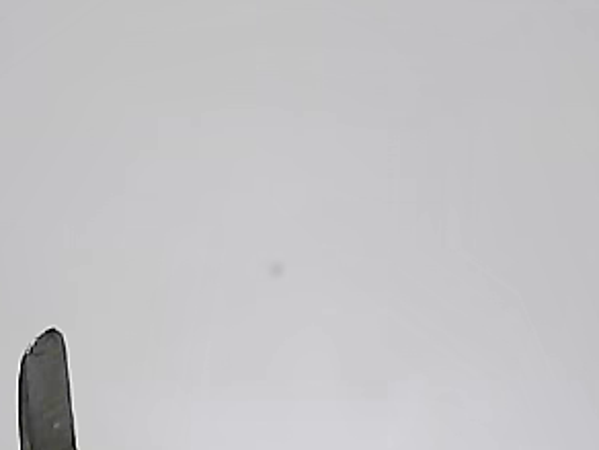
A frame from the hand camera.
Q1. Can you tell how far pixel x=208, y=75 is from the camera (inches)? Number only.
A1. 13.0

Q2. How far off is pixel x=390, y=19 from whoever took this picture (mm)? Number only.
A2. 335

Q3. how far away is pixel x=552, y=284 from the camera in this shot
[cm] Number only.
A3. 30.3

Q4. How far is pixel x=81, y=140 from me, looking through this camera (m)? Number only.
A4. 0.325

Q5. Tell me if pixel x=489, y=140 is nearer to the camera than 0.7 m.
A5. yep

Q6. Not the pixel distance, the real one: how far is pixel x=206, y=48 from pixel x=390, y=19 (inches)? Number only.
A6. 1.7

